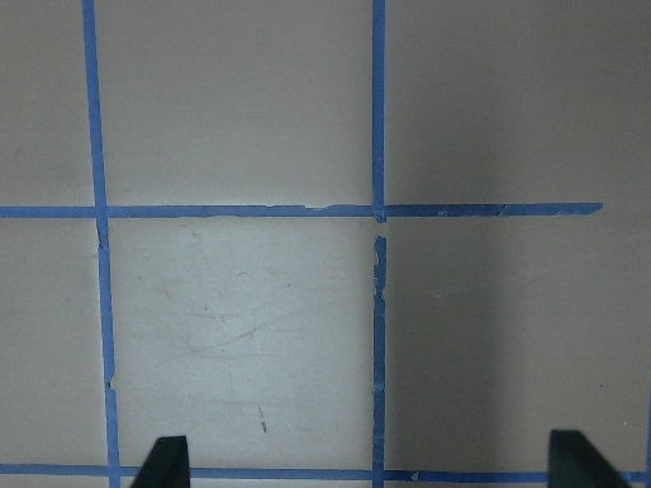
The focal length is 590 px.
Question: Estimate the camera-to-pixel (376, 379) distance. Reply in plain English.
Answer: Roughly 52.3 cm from the viewpoint.

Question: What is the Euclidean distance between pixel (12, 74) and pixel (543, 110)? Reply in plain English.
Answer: About 43.8 cm apart.

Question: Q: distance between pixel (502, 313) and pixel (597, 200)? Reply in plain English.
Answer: It's about 12.2 cm.

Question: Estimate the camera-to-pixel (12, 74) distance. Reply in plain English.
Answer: 48.8 cm.

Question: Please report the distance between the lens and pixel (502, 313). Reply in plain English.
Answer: It's about 50.8 cm away.

